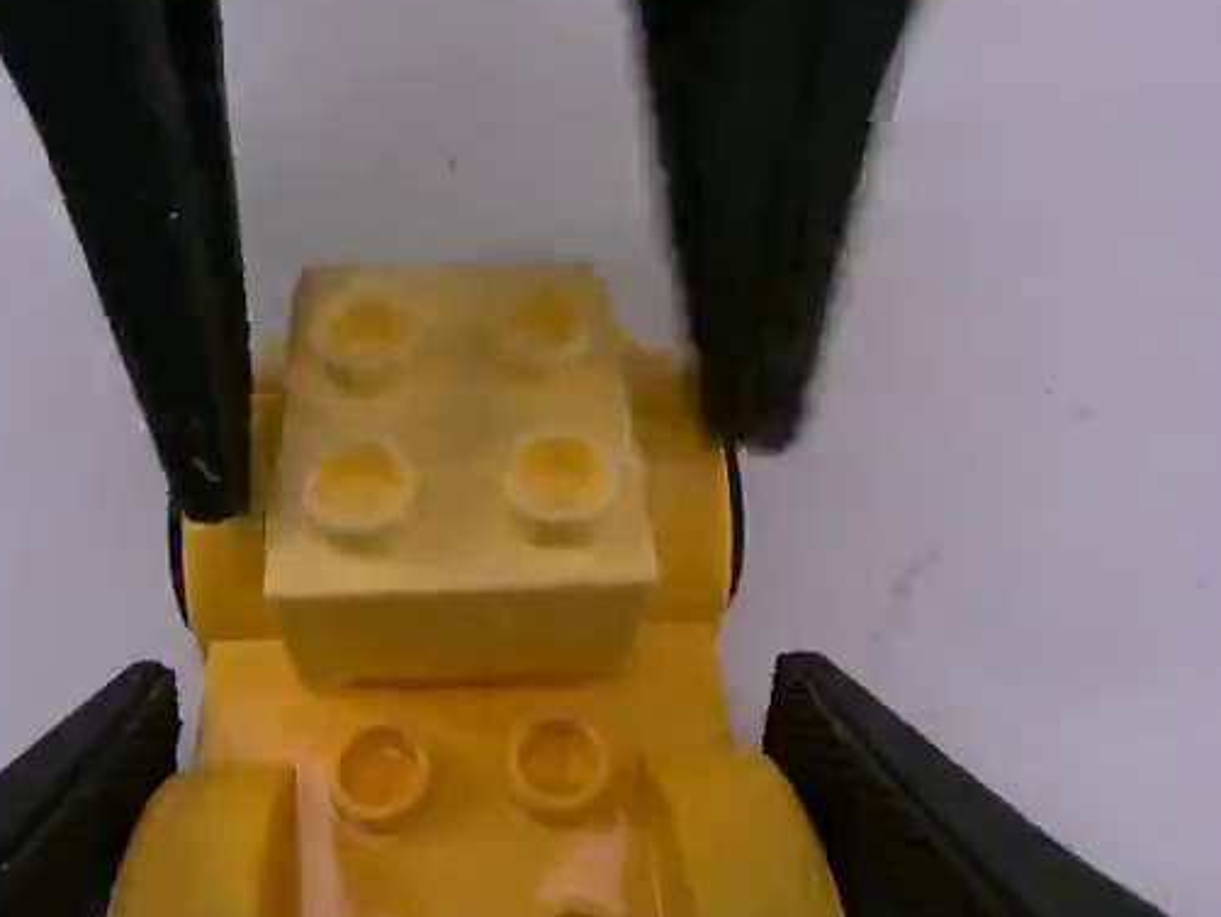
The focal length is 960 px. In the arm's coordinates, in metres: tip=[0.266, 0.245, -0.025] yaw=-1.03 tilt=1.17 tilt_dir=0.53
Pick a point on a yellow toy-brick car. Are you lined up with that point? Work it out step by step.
Yellow toy-brick car: pixel (468, 716)
Where the gripper would land if lowered vertically: (486, 716)
Error right in the picture ≈ -0.002 m
Error up in the picture ≈ -0.003 m
Picture right, in the arm's axes = (cos(yaw), sin(yaw)) = (cos(-1.03), sin(-1.03)) = (0.515, -0.857)
Picture up, in the arm's axes = (-sin(yaw), cos(yaw)) = (0.857, 0.515)
Move = error right × picture right + error up × picture up = -0.002 × (0.515, -0.857) + (-0.003) × (0.857, 0.515) = (-0.004, 0.000) m
Target = tip + move = (0.266, 0.245) + (-0.004, 0.000) = (0.262, 0.245) m
Distance to move = √((-0.004)² + 0.000²) = 0.004 m
Lined up (within 0.02 m)? 0.004 < 0.02, so yes
